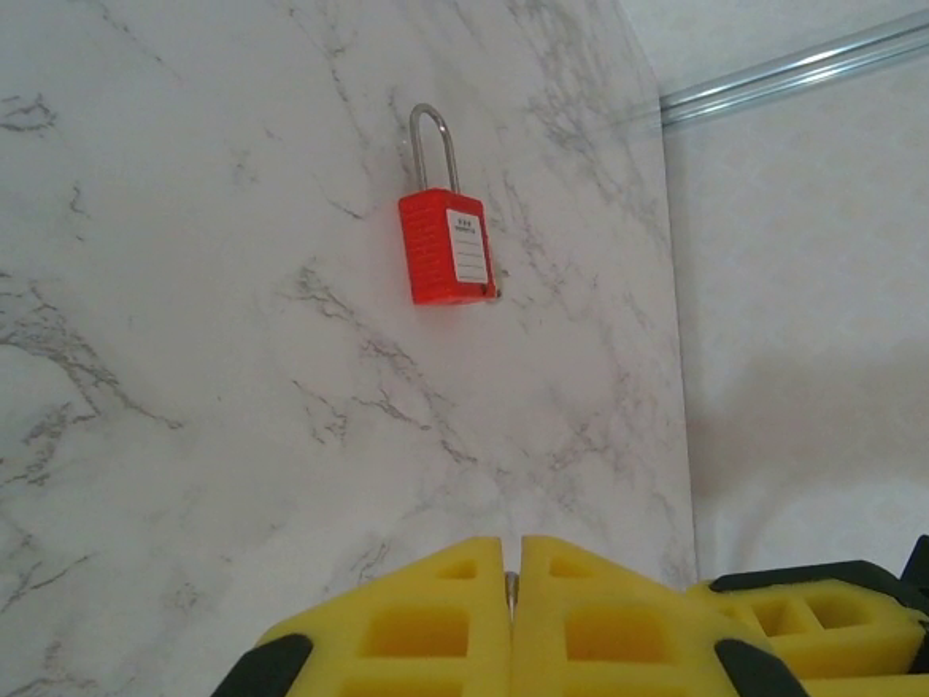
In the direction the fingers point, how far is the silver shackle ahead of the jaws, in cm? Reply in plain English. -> The forward offset of the silver shackle from the gripper's fingertips along the tool axis is 22.8 centimetres.
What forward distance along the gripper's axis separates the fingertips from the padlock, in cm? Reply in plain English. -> Moving straight along its axis, the tool tip reaches the level of the padlock after 18.4 centimetres.
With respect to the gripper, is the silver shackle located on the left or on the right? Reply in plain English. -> Relative to the gripper, the silver shackle is on the left.
